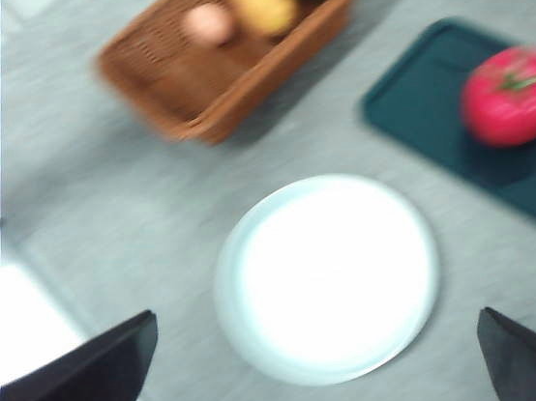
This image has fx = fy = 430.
Query: what vertical direction in the picture gets the gripper closer to the tomato at (515, 94), down or up?
Result: Up
Query: Pretend the robot grabs the white round plate at (327, 276) and brings it to the tomato at (515, 94). Does the gripper carry it left or right in the frame?
Result: Right
Query: The tomato at (515, 94) remains still. In the picture, must the white round plate at (327, 276) travel down or up to get to it?
Result: Up
